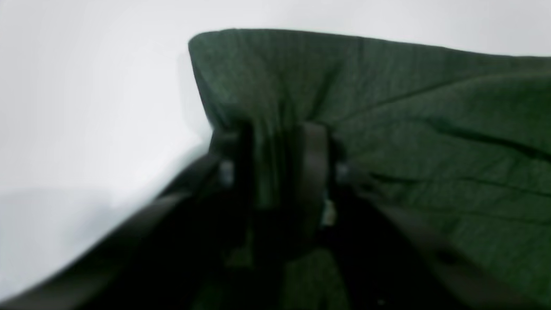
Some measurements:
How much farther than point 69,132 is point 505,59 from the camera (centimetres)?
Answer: Relative to point 69,132, point 505,59 is further back by 3.2 centimetres.
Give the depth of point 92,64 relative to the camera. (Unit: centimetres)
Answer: Along the camera's viewing axis, point 92,64 is 12.8 centimetres out.
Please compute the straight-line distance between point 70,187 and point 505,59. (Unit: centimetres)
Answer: Point 70,187 and point 505,59 are 23.4 centimetres apart.
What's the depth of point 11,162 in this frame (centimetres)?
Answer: In this image, the depth of point 11,162 is roughly 12.5 centimetres.
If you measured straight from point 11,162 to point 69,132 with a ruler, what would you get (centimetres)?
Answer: The vector from point 11,162 to point 69,132 has a length of 2.7 centimetres.
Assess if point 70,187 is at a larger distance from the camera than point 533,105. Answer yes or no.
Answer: No
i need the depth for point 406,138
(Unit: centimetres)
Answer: Measured from the camera, point 406,138 is 14.0 centimetres away.
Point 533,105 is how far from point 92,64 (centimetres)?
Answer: In the real scene, point 92,64 and point 533,105 are separated by 22.4 centimetres, point to point.
